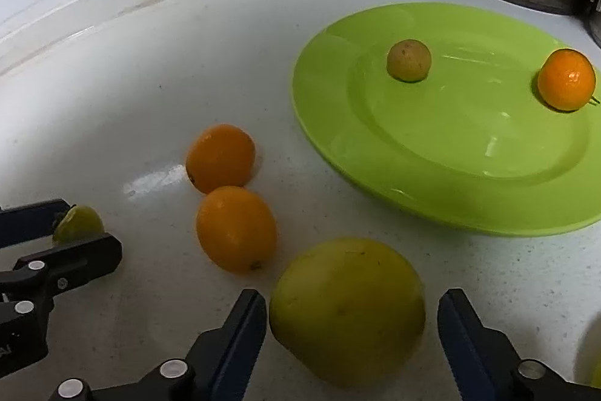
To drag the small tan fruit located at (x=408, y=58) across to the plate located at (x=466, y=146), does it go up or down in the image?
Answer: down
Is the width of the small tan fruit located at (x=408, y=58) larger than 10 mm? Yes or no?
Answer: yes
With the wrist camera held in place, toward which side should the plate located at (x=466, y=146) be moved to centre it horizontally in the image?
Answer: left
